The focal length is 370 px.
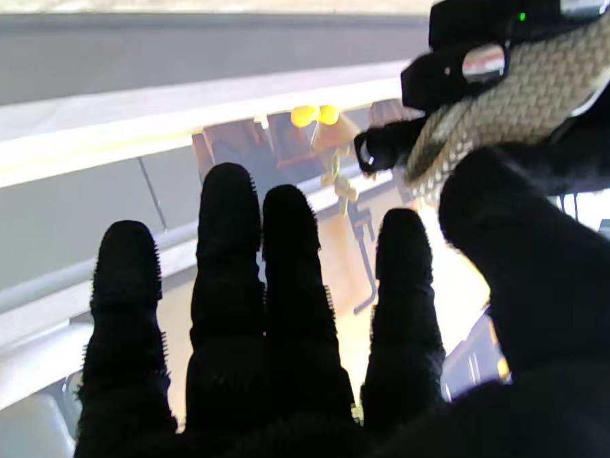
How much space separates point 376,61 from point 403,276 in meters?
0.60

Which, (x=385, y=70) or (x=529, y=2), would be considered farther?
(x=385, y=70)

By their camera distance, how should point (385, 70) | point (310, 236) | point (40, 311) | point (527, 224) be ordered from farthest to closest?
point (385, 70)
point (40, 311)
point (310, 236)
point (527, 224)

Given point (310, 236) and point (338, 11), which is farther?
point (338, 11)

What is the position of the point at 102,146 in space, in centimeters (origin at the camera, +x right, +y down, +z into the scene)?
(-20.7, -8.4, 36.7)

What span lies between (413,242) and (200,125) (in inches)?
14.31

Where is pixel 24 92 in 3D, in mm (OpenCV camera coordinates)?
(-264, -128, 334)

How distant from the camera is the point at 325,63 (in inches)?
22.37

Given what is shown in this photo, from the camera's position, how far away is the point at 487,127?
14.7 cm

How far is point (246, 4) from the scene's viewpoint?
0.46 m

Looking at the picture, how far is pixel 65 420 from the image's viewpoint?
0.33 meters

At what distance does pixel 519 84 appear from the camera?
0.454ft

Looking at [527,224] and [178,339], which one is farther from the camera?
[178,339]

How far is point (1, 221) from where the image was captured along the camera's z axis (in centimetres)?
31.4

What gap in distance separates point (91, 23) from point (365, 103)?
0.41m

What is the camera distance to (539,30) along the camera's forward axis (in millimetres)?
128

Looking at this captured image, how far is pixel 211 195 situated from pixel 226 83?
40.1cm

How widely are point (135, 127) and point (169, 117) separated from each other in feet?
0.14

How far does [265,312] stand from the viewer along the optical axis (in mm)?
103

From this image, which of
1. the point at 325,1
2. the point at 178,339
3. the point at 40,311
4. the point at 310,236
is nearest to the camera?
the point at 310,236

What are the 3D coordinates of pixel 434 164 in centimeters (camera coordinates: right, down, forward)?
(5.8, -2.9, 16.7)

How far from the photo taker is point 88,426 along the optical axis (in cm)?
9.1

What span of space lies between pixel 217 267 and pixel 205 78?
0.41 metres
